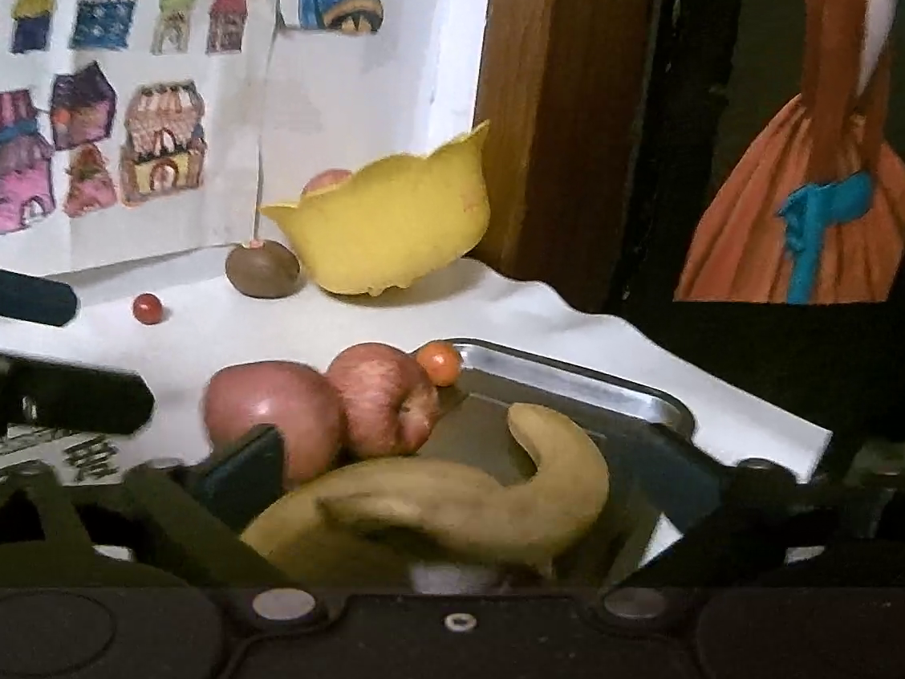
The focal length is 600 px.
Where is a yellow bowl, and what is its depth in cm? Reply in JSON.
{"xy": [375, 231], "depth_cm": 45.6}
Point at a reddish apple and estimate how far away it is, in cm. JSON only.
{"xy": [282, 394], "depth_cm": 26.9}
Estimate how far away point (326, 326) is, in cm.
48.5
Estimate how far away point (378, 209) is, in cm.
44.7
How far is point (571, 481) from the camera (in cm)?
28.5
